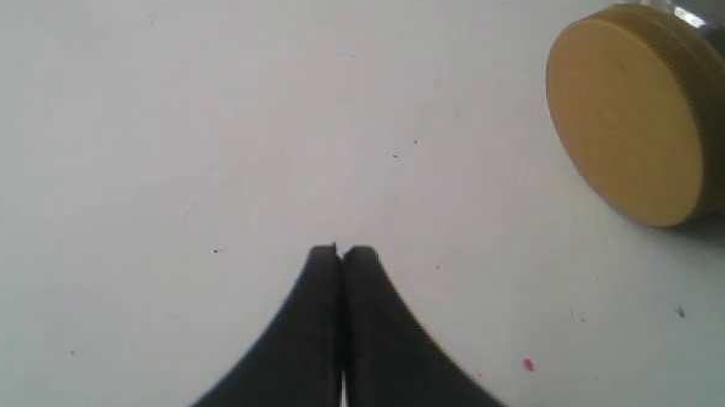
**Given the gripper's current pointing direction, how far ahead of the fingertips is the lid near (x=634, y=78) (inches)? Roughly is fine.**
5 inches

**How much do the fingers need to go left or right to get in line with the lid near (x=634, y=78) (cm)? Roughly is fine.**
Right 11 centimeters

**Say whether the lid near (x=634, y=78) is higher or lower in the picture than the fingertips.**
Higher

